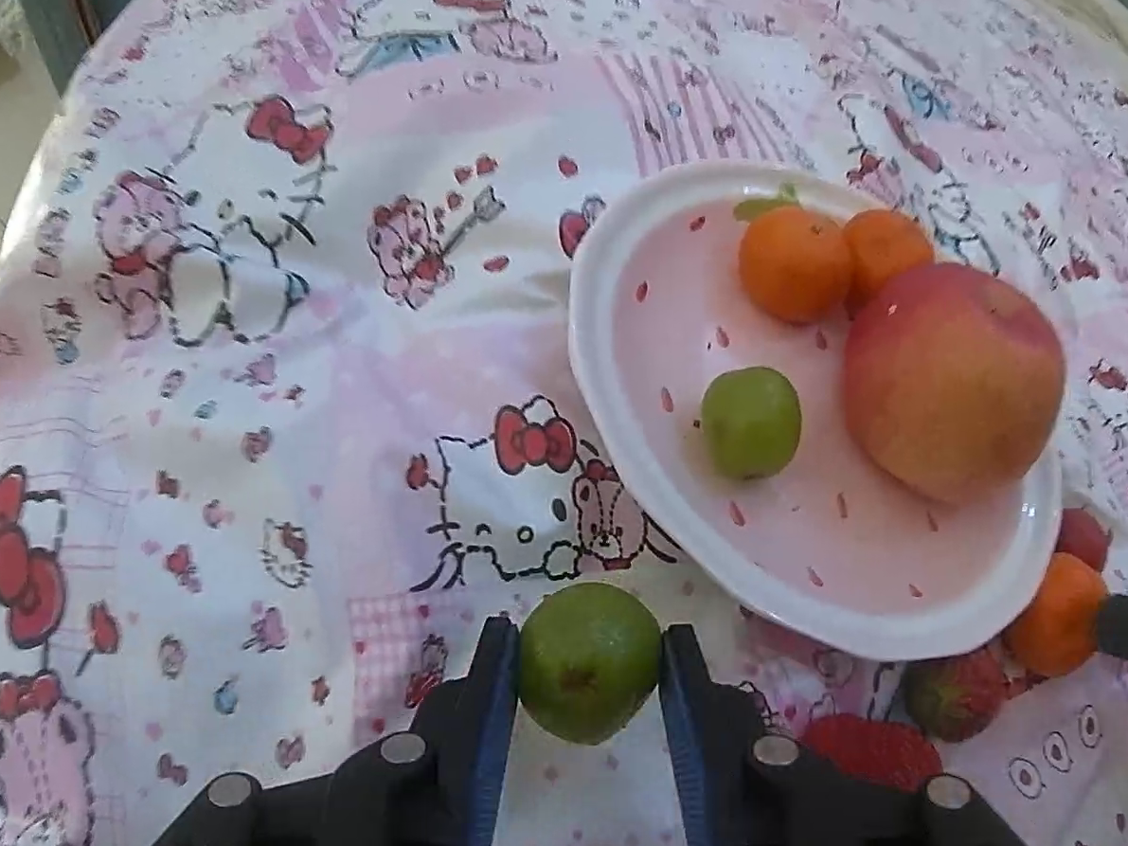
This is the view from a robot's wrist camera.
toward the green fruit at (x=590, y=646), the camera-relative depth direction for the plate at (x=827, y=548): closer
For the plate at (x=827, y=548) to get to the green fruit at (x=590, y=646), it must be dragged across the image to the left.
